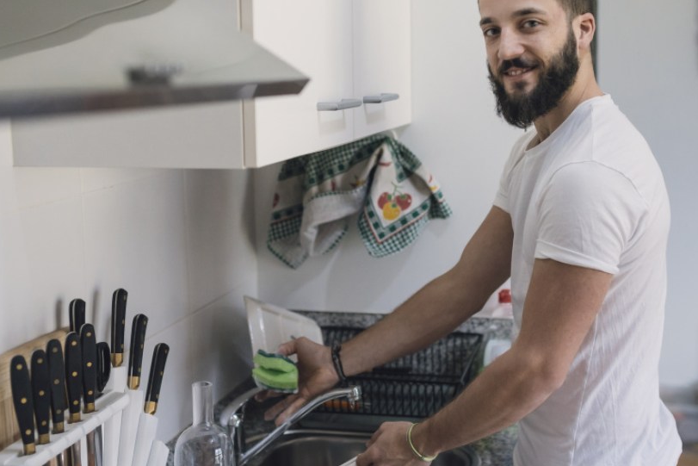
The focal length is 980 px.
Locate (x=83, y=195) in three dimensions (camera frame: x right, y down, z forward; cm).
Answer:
(-38, -6, 145)

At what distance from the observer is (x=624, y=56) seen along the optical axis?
14.0 ft

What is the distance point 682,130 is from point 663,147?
4.3 inches

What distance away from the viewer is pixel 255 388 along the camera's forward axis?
1.91m

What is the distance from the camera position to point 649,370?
58.2 inches

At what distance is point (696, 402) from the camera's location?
4.37m

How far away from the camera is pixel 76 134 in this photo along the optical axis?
4.25 ft

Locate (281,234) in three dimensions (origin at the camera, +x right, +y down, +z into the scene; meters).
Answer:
(-0.14, 0.00, 2.06)

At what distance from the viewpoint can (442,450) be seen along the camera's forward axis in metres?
1.47

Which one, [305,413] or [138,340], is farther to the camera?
[305,413]

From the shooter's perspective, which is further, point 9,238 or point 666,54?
point 666,54

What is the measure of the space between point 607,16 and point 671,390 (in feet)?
5.59

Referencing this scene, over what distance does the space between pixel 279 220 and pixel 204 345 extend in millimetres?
317

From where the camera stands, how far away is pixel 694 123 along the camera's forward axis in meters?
4.25

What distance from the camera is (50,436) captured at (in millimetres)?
1220

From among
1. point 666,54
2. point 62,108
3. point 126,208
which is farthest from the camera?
point 666,54

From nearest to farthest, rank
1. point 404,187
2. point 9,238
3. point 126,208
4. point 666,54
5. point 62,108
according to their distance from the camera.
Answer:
1. point 62,108
2. point 9,238
3. point 126,208
4. point 404,187
5. point 666,54

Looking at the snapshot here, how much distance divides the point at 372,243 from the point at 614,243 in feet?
2.50

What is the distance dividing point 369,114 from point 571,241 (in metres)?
0.54

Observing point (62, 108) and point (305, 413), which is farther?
point (305, 413)

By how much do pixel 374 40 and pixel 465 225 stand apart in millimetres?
495

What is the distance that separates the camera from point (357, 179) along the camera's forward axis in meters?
2.00

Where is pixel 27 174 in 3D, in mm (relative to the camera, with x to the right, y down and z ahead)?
(-422, -78, 1316)
